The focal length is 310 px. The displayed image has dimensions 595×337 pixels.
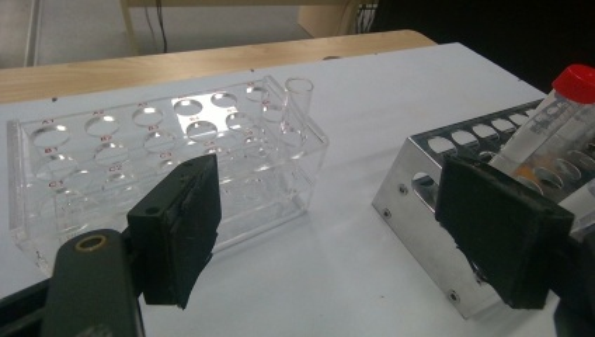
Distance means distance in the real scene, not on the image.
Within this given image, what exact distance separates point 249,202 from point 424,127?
236mm

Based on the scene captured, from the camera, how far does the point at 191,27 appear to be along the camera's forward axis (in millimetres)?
1975

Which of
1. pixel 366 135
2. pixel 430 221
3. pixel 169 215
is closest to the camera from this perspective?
pixel 169 215

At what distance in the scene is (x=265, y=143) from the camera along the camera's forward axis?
7.08 inches

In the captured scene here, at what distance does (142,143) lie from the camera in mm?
165

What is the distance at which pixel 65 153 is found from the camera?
6.00 inches

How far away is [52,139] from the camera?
0.514 feet

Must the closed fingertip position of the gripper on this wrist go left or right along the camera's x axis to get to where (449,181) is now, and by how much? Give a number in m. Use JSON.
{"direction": "right", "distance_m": 0.038}

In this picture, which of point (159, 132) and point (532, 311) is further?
point (532, 311)

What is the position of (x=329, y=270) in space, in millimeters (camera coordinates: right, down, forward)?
(21, 69, 206)

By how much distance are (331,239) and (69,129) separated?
6.91 inches

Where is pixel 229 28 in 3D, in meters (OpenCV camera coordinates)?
(-0.458, -0.943, 2.047)

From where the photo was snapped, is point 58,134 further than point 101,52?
No

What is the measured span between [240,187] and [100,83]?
266 mm

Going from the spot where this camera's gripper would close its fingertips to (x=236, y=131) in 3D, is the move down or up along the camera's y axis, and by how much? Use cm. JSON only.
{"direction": "up", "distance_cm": 3.0}

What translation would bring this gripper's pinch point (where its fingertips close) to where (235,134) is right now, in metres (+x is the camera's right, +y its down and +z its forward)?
(-0.046, -0.028, 0.067)

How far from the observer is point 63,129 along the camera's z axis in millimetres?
162

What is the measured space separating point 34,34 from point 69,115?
2.076m

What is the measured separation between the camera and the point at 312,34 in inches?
84.47

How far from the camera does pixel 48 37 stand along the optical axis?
64.44 inches

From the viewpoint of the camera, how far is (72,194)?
0.138 metres

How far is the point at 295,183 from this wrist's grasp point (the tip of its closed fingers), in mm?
93

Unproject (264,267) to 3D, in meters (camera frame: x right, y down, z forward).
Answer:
(-0.022, 0.065, 0.201)

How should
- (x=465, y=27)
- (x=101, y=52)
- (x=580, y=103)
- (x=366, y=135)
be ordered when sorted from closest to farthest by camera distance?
(x=580, y=103) < (x=366, y=135) < (x=465, y=27) < (x=101, y=52)

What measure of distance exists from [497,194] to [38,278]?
0.231 metres

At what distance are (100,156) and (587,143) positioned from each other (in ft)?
1.060
